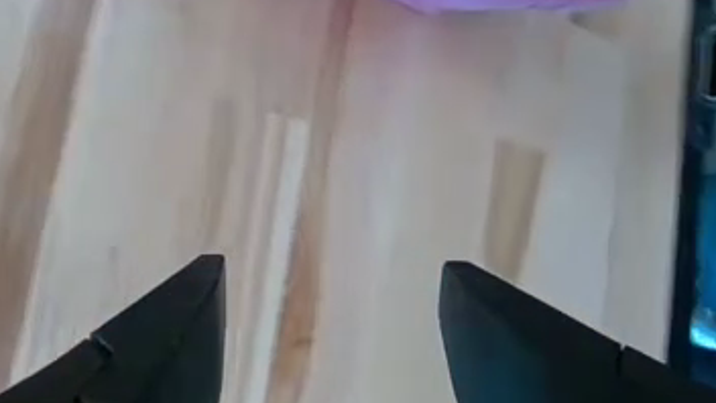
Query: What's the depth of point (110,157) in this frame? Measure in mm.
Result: The camera is 216 millimeters from point (110,157).
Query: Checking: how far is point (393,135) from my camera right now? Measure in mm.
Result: Point (393,135) sits about 279 millimeters away.
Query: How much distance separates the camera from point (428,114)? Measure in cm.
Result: About 29.0 centimeters from the camera.
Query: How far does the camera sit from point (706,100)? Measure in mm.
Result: 376 millimeters.
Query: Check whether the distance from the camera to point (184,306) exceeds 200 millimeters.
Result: no
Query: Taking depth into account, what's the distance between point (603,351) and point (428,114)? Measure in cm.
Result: Close to 21.9 centimeters.
